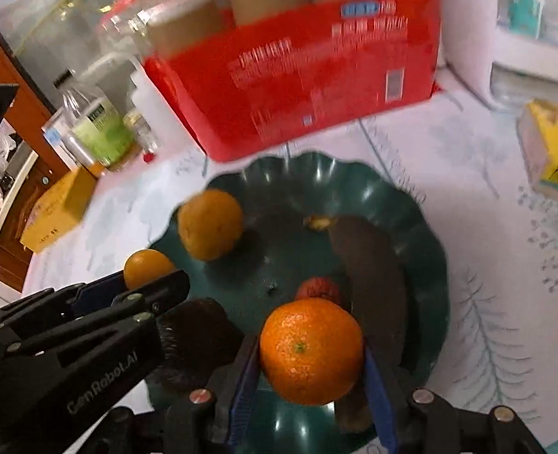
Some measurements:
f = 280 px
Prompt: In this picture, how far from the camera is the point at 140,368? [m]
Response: 0.079 m.

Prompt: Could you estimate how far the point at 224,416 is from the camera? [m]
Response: 0.062 m.

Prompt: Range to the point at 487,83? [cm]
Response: 22.2 cm.

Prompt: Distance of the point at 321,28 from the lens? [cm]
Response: 18.8 cm.

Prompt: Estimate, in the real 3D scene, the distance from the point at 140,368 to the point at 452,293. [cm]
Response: 18.7 cm.

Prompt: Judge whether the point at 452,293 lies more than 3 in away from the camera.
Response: Yep.

